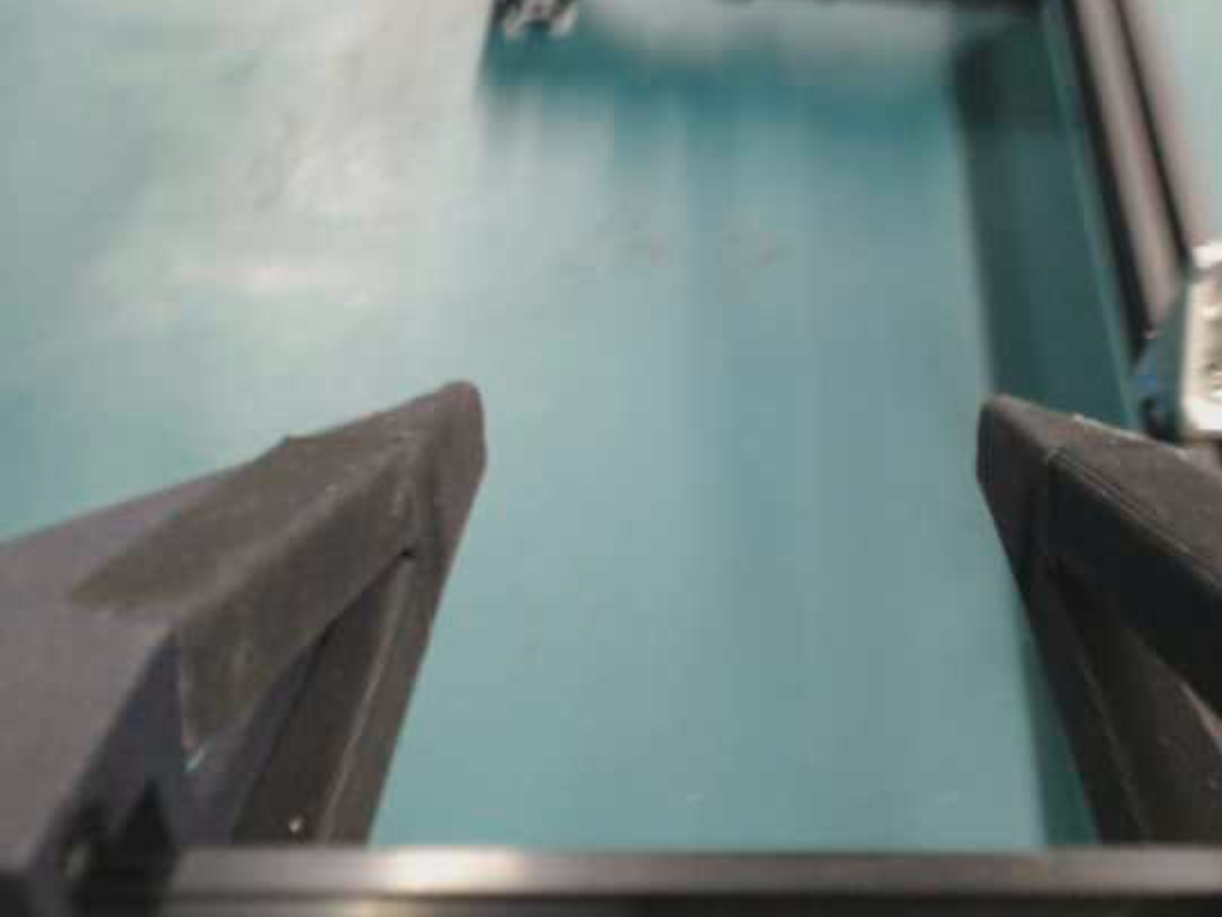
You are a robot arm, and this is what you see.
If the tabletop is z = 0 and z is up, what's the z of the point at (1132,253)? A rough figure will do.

approximately 3 cm

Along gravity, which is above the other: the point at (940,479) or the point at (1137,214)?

the point at (1137,214)

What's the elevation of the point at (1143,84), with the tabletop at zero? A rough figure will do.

approximately 4 cm

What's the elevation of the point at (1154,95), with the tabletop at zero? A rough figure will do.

approximately 4 cm

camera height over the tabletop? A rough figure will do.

approximately 26 cm

